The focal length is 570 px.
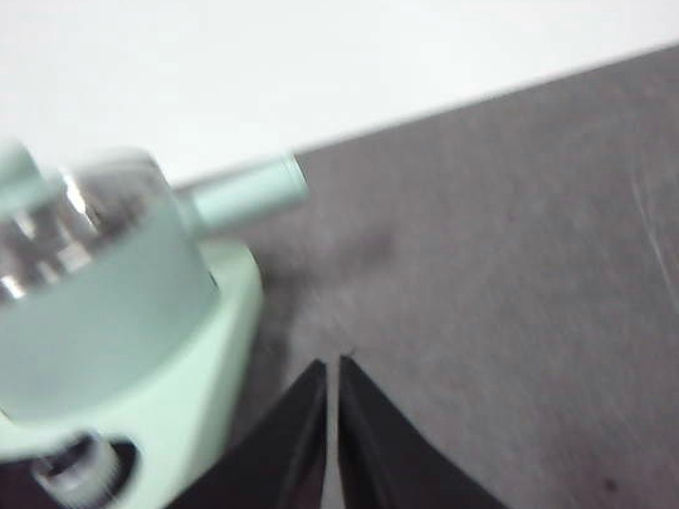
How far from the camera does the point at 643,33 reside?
65.7 centimetres

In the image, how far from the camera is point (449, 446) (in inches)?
11.78

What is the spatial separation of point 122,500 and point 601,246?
0.334m

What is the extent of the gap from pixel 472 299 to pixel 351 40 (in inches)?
16.16

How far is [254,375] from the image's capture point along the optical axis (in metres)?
0.395

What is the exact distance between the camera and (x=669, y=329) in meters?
0.321

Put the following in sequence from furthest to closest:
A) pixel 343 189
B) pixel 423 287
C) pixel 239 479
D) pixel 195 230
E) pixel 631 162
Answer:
pixel 343 189
pixel 631 162
pixel 423 287
pixel 195 230
pixel 239 479

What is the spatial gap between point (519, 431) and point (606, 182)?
0.852ft

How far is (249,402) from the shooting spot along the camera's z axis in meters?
0.372

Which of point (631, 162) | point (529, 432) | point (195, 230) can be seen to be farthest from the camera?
point (631, 162)

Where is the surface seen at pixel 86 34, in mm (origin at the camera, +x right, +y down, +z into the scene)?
(-308, -268, 683)

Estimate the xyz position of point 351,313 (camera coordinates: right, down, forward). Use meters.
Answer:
(0.009, 0.044, 0.421)

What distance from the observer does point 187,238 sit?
1.178ft

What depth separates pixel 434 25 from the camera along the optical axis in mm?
662

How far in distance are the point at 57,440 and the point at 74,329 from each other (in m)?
0.065

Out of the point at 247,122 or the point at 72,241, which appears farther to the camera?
the point at 247,122

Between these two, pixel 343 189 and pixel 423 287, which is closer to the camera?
pixel 423 287

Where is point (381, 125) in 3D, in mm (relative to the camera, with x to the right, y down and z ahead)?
(54, -167, 727)

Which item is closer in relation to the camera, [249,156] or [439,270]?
[439,270]

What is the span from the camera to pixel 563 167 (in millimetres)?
507

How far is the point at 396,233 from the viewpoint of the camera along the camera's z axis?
1.639ft

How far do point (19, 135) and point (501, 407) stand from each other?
0.722m

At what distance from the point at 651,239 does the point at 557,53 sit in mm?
365
